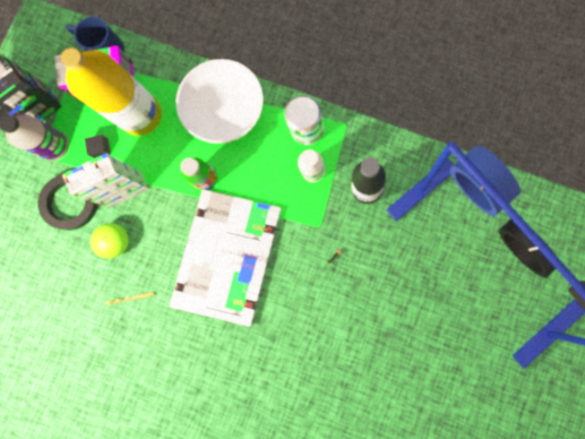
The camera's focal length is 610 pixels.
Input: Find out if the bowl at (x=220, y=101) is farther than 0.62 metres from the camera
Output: Yep
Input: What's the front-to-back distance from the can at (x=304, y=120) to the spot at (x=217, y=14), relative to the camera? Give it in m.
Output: 1.07 metres
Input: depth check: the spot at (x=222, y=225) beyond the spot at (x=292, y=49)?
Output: Nope
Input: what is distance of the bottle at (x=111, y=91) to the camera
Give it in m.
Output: 1.03 metres
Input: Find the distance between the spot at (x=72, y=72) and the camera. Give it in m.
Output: 0.98 metres
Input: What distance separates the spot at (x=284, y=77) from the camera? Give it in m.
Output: 2.12 metres
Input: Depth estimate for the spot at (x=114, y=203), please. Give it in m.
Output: 1.23 metres
